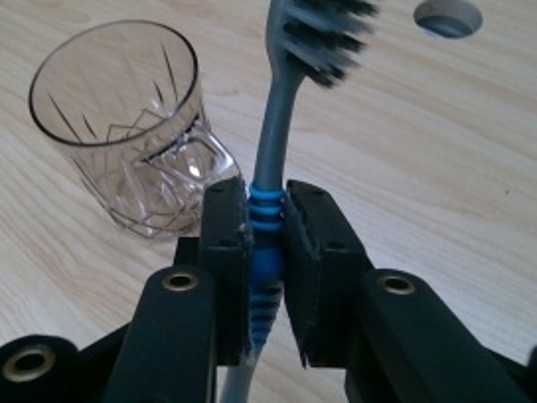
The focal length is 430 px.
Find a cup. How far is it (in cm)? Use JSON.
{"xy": [117, 93], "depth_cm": 23.7}
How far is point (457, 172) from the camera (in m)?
0.262
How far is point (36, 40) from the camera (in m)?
0.372
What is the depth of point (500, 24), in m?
0.321
